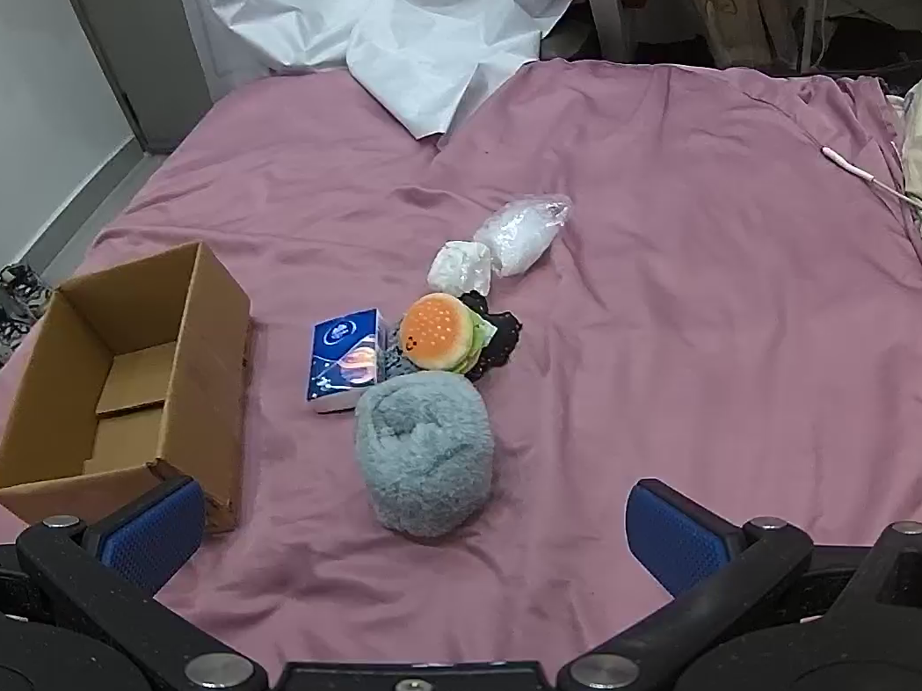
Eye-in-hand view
Question: Find the distance between the fluffy grey-blue roll and the camera. Round it. Answer in a sentence.
Answer: The fluffy grey-blue roll has a depth from the camera of 36 cm.

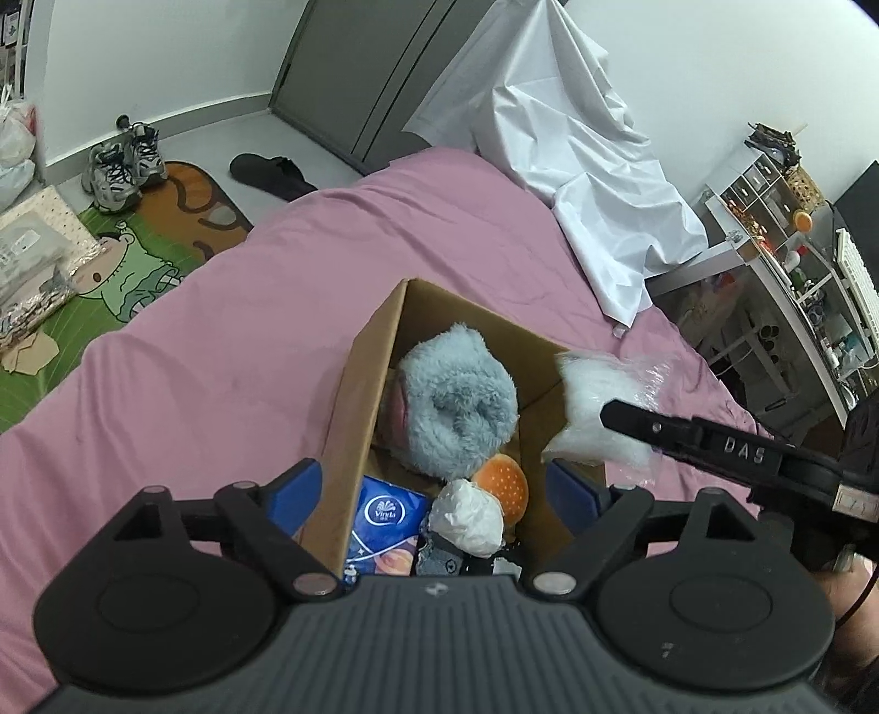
Question: Find the distance between the blue tissue pack and the camera. Round it. Answer in a sentence.
Answer: The blue tissue pack has a depth from the camera of 24 cm.

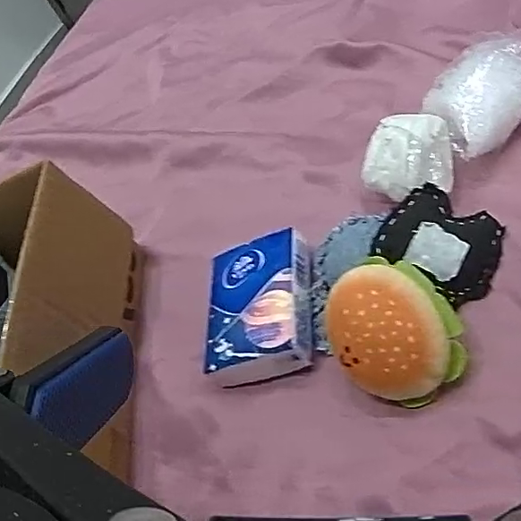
Question: Find the distance between the box at column 260, row 315 and the camera. Round it. Answer in a sentence.
Answer: The box at column 260, row 315 has a depth from the camera of 32 cm.

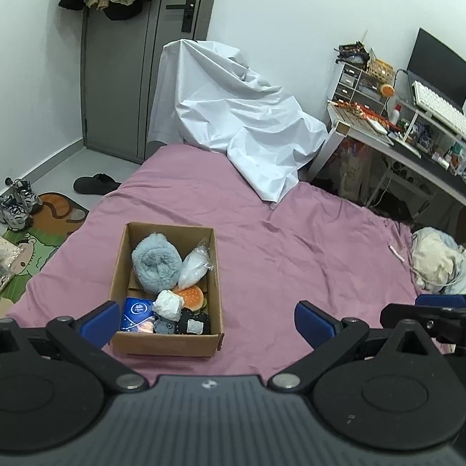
Question: Find the distance between the cardboard box at column 184, row 238 and the camera. Round it. Answer in a sentence.
Answer: The cardboard box at column 184, row 238 has a depth from the camera of 48 cm.

